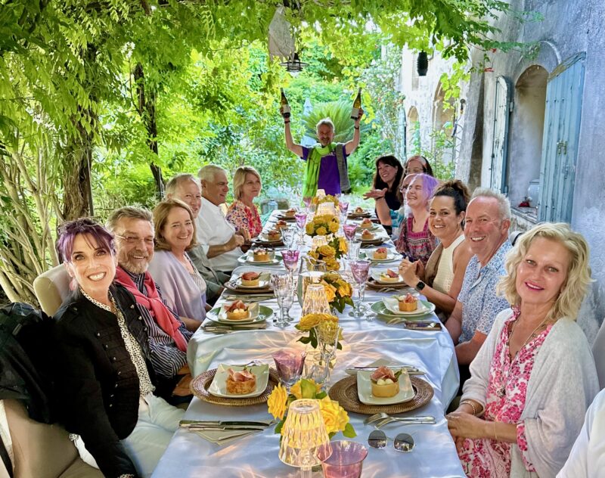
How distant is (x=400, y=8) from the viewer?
3.54m

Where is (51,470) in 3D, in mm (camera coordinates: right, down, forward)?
(-750, 692, 1569)

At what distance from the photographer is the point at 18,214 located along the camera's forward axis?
344 centimetres

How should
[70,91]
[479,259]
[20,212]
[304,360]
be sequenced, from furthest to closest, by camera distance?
1. [20,212]
2. [70,91]
3. [479,259]
4. [304,360]

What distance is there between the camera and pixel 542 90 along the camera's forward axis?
5.20 m

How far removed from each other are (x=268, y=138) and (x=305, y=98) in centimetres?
641

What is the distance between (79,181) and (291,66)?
1.89 m

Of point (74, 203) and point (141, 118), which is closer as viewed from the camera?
point (74, 203)

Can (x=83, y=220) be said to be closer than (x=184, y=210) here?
Yes

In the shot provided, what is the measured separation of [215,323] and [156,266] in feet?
2.01

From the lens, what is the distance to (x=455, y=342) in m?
2.43

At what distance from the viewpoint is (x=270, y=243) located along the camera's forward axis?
3.83 metres

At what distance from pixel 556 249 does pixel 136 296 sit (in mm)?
1519

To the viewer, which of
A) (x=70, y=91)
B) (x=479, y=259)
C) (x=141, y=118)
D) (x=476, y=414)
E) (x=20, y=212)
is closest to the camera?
(x=476, y=414)

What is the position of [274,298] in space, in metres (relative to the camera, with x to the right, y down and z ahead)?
(-0.13, 0.28, 2.47)

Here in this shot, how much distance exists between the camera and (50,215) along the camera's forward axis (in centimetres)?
375

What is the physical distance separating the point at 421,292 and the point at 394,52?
973 centimetres

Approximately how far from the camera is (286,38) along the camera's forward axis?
298 centimetres

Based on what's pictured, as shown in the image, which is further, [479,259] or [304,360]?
[479,259]

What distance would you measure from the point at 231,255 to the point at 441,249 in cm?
163

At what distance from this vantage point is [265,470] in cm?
118

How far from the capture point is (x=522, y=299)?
5.31 ft

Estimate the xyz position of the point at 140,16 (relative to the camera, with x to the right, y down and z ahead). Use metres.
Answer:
(-1.08, -1.48, 3.49)
